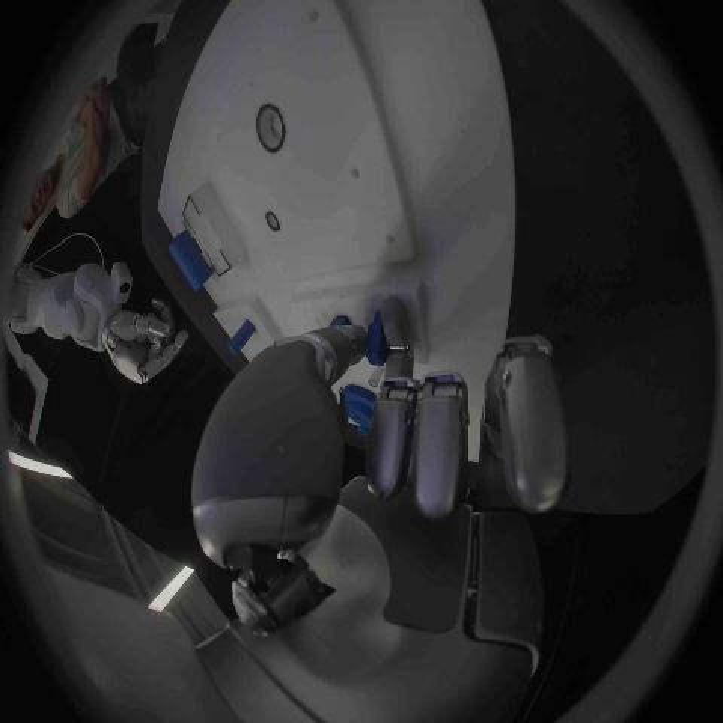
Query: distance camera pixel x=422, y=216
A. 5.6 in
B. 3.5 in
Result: B. 3.5 in
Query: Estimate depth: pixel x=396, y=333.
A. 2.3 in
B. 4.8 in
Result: B. 4.8 in
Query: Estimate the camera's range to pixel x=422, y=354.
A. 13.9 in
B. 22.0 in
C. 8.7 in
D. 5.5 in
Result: D. 5.5 in
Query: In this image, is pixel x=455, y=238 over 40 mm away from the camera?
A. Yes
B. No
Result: A. Yes
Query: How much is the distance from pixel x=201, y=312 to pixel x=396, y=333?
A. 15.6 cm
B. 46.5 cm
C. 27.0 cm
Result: B. 46.5 cm
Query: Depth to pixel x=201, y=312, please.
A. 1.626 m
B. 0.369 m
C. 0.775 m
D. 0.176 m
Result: B. 0.369 m
